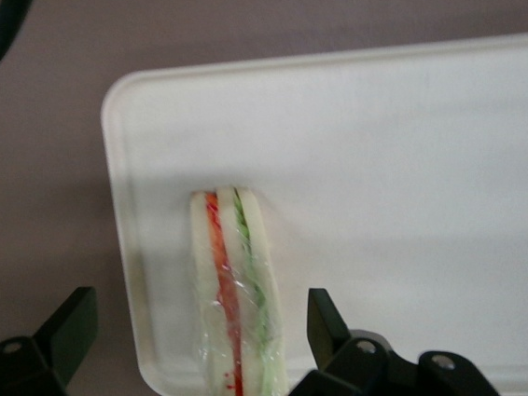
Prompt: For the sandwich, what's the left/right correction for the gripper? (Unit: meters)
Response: right 0.015 m

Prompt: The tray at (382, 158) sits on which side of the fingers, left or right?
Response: right

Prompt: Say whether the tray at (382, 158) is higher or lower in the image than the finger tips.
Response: higher

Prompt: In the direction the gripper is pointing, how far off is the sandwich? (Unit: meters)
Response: about 0.053 m

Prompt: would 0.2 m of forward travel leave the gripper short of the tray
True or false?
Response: false

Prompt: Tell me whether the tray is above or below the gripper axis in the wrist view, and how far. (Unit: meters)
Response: up 0.048 m

